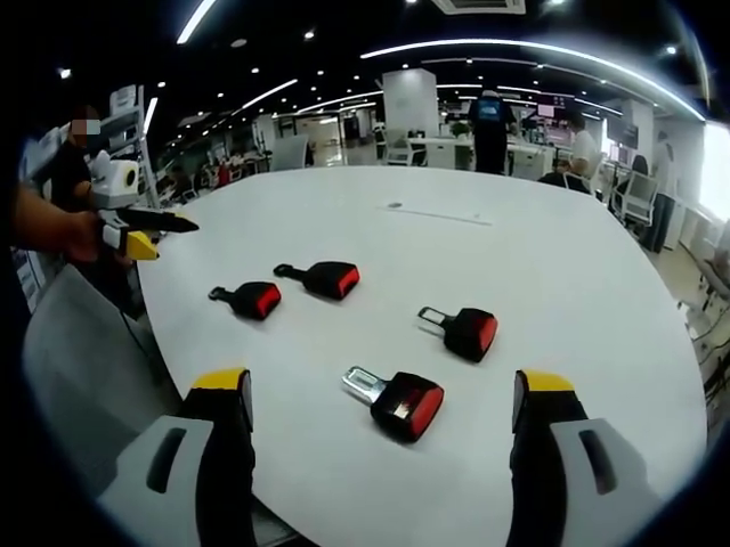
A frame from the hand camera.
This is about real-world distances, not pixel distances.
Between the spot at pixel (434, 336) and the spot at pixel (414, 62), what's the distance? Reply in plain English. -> Measured in 3D, the distance from the spot at pixel (434, 336) to the spot at pixel (414, 62) is 18.4 feet.
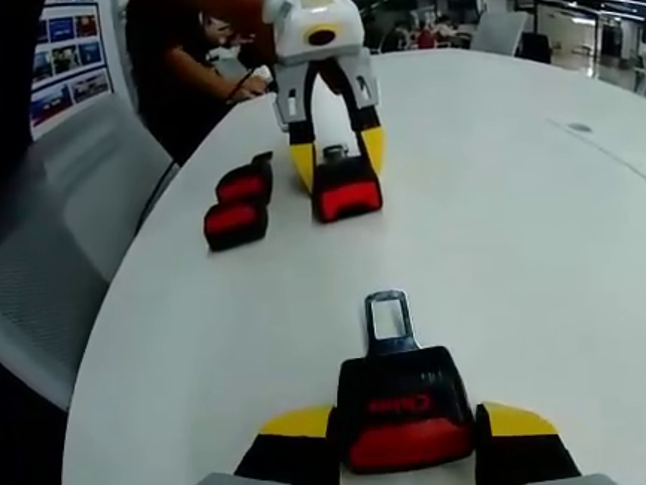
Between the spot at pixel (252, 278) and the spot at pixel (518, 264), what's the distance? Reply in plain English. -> Measured in 3D, the distance from the spot at pixel (252, 278) to the spot at pixel (518, 264) is 0.6 feet.
